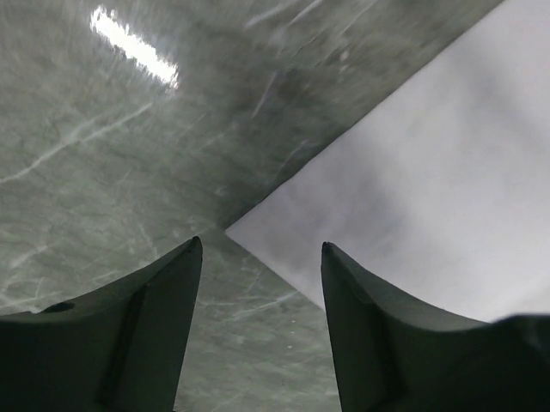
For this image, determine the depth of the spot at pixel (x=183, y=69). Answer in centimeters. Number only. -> 13.2
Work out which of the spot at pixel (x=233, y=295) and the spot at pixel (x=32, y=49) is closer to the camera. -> spot at pixel (x=32, y=49)
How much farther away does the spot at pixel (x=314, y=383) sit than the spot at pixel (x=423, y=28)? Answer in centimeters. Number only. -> 12.6
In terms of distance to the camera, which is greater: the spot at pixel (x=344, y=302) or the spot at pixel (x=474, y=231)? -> spot at pixel (x=474, y=231)
